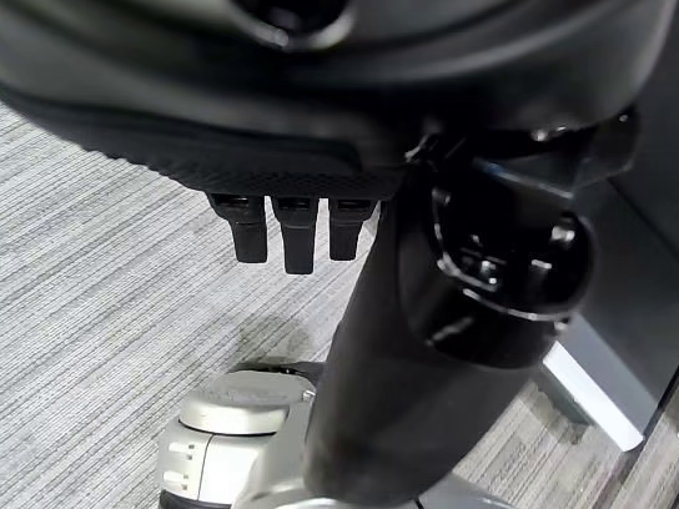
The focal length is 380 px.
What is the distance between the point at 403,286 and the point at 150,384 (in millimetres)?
620

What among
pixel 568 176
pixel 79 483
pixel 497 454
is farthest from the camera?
pixel 497 454

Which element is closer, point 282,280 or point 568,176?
point 568,176

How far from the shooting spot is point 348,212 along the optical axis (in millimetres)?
145

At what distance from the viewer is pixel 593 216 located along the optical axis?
63.2 centimetres

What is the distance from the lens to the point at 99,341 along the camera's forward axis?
583mm

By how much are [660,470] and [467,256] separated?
3.396 feet

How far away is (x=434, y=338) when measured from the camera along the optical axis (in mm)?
78

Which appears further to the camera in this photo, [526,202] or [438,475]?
[438,475]

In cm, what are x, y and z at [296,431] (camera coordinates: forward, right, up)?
(24.3, -2.8, -11.5)

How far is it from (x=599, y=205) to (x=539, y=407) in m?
0.40

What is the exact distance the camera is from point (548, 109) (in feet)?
0.19

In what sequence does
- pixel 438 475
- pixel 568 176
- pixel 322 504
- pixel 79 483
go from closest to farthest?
1. pixel 568 176
2. pixel 438 475
3. pixel 322 504
4. pixel 79 483

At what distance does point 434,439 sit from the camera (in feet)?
0.30

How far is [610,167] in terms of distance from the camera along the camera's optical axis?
0.07m

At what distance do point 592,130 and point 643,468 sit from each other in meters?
1.00

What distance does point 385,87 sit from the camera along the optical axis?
55 mm

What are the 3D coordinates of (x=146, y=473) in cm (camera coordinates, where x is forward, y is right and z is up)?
(55.5, -28.4, -32.3)

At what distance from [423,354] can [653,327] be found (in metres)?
0.73

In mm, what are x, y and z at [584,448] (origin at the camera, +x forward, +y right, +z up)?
(727, 483, -382)

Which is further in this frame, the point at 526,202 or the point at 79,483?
the point at 79,483

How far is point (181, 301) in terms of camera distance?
62.4 cm

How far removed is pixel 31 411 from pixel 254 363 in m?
0.31
